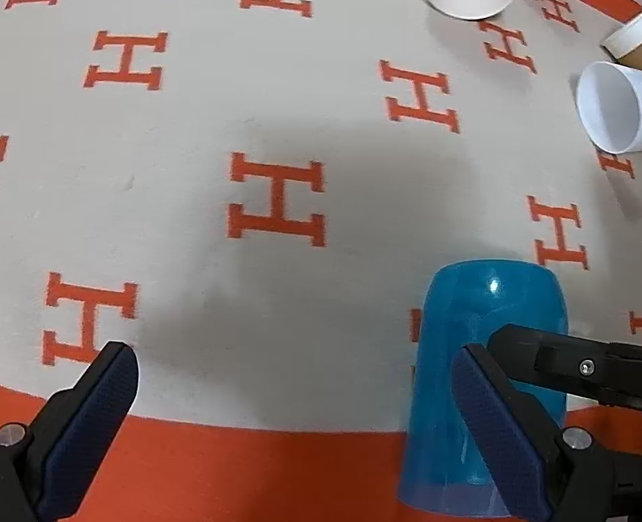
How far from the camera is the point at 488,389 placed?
0.310 feet

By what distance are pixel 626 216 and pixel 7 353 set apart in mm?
397

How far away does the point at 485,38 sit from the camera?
26.7 centimetres

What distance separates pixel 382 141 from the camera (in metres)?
0.224

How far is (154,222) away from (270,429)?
4.31 inches

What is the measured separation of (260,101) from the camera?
0.214 metres

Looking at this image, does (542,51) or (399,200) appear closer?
(399,200)

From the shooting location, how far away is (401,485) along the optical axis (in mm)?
164

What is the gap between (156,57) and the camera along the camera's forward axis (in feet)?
0.685

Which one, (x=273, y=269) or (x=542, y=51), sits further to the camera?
(x=542, y=51)

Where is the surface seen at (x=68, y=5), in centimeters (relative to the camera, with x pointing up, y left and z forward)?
(16.8, 16.5, 20.6)

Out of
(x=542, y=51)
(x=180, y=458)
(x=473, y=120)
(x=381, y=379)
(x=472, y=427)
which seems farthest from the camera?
(x=542, y=51)

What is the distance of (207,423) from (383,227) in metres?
0.126

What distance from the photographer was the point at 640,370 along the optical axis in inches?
4.00

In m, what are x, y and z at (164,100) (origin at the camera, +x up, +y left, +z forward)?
(0.085, 0.083, 0.204)

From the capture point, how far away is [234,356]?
0.183 metres

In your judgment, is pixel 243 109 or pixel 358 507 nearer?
pixel 358 507

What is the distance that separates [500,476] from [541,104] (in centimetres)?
26.9

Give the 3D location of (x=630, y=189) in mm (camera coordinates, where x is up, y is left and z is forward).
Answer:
(50, -245, 265)

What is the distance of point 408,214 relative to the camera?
21.7cm

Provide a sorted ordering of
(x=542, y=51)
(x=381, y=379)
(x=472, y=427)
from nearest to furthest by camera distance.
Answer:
1. (x=472, y=427)
2. (x=381, y=379)
3. (x=542, y=51)

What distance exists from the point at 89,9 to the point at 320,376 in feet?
0.855

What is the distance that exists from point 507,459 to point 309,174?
6.45 inches
